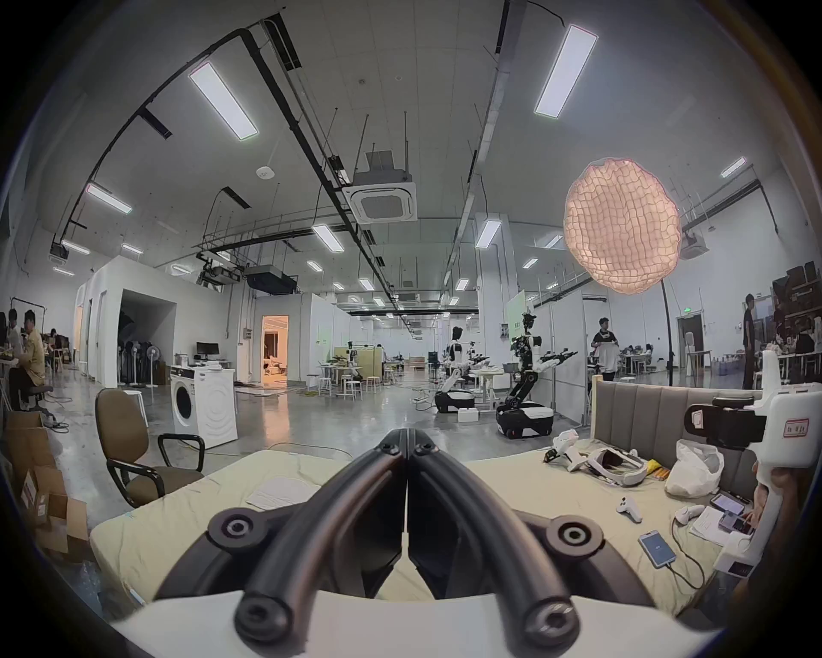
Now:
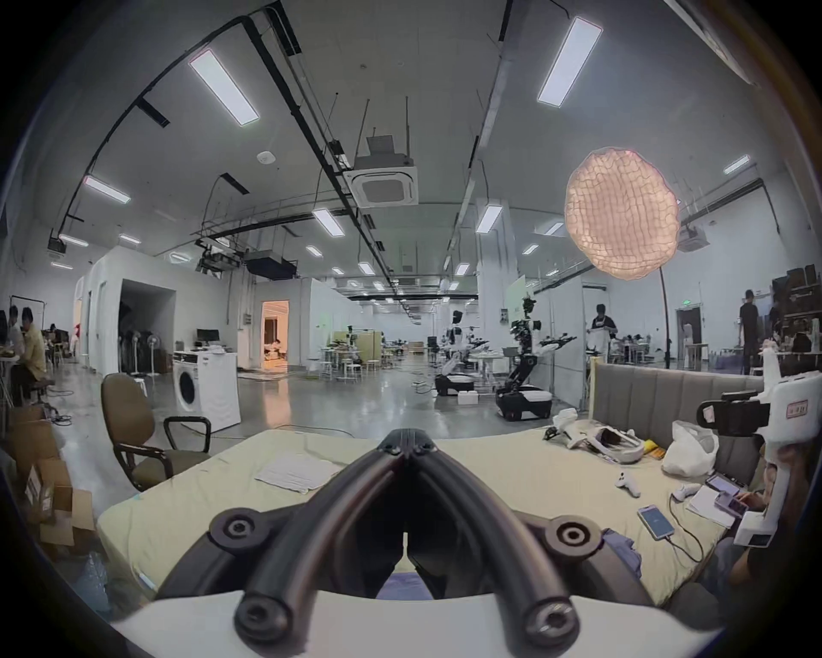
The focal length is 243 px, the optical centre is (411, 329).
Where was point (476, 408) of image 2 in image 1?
[476, 425]
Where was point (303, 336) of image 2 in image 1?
[303, 351]
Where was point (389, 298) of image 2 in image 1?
[390, 314]
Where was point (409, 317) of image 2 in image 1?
[410, 332]
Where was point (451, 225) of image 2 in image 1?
[451, 240]
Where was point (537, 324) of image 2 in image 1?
[537, 340]
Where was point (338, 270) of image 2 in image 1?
[338, 285]
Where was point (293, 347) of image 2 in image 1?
[293, 362]
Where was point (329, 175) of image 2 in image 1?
[328, 191]
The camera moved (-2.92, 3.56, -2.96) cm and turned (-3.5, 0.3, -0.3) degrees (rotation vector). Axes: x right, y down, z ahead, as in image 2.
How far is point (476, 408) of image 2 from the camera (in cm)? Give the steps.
Match in image 1: (476, 425)
Lens distortion: small
With the camera's turn undone = (476, 425) rotated by (3.5, -0.3, 0.3) degrees = (473, 408)
Shift in x = 473 - 476 = -3 px, too small to triangulate
Estimated depth ~ 345.4 cm
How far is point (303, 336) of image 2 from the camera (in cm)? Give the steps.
Match in image 1: (303, 351)
Lens distortion: small
With the camera's turn undone = (303, 351) rotated by (3.5, -0.3, 0.3) degrees = (302, 336)
Shift in x = 302 - 303 = -1 px, too small to triangulate
Estimated depth ~ 700.8 cm
